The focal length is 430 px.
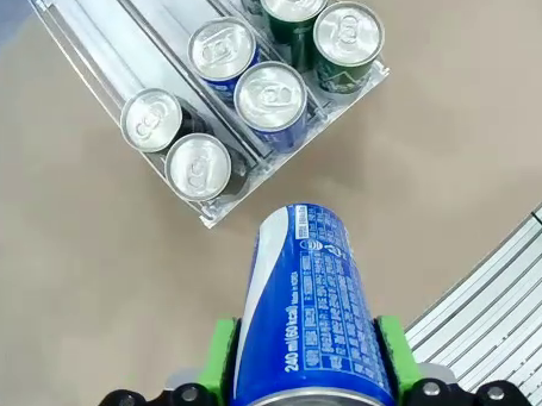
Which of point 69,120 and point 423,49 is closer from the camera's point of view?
point 423,49

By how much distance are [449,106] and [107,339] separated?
0.469 m

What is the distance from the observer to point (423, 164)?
431mm

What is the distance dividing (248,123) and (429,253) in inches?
9.88

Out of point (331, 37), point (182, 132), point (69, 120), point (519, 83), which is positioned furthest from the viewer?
point (69, 120)

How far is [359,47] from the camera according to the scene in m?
0.295

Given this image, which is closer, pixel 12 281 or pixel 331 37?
pixel 331 37

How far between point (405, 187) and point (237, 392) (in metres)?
0.365

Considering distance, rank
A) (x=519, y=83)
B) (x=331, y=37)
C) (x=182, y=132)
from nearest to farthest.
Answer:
1. (x=331, y=37)
2. (x=182, y=132)
3. (x=519, y=83)

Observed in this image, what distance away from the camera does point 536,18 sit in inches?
16.32

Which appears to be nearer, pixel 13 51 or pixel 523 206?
pixel 523 206

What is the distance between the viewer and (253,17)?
43.1cm

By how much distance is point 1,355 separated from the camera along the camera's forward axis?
481mm

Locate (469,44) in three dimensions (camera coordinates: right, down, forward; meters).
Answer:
(0.220, -0.179, 0.423)

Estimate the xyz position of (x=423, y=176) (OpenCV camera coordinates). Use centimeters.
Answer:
(16.0, -2.8, 43.1)

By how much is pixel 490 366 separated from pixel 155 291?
0.487 meters

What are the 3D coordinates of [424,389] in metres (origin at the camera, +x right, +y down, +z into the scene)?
(0.039, 0.048, 0.099)

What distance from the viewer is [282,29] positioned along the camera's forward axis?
1.036ft

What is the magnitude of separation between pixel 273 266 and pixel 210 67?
19.8cm

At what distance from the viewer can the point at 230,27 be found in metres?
0.304

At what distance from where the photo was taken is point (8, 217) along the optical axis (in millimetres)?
475

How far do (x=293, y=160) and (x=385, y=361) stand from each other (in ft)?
1.094

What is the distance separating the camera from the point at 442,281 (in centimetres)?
43.1
